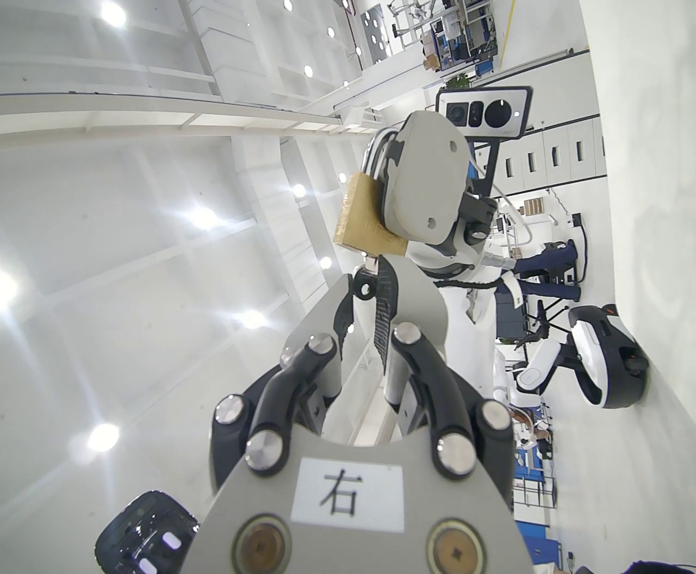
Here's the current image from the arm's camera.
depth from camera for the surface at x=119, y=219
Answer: 292.2 centimetres
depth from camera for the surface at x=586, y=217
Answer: 237.6 centimetres
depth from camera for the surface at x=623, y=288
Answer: 34.3 centimetres
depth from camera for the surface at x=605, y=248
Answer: 211.1 centimetres
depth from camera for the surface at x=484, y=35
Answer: 453.9 centimetres
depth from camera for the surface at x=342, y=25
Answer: 576.0 centimetres
